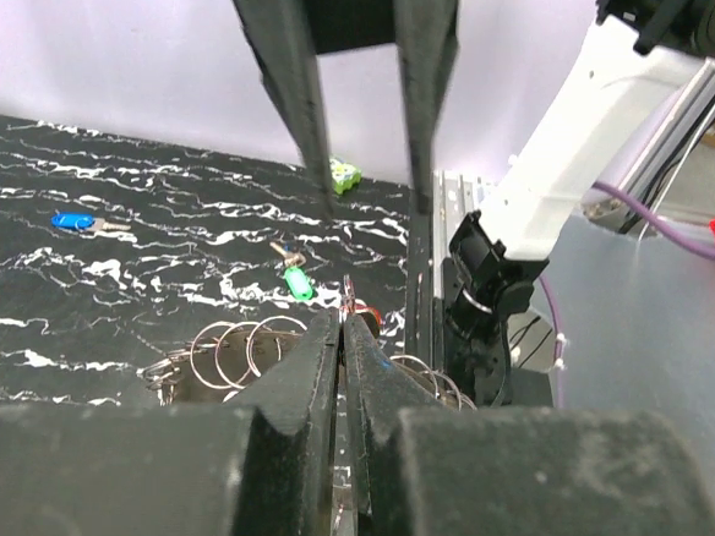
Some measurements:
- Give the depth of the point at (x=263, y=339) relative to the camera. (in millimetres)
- About 486 mm
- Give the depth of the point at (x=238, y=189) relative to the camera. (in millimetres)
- About 669 mm
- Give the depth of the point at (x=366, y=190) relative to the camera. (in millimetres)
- About 711 mm
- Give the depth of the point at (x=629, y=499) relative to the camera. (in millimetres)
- About 31 mm
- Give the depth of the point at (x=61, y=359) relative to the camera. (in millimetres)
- About 457 mm
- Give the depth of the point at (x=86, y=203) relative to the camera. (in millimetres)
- About 605 mm
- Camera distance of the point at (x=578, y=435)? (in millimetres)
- About 33 mm
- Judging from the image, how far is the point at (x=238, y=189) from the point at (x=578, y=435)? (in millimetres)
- About 673 mm
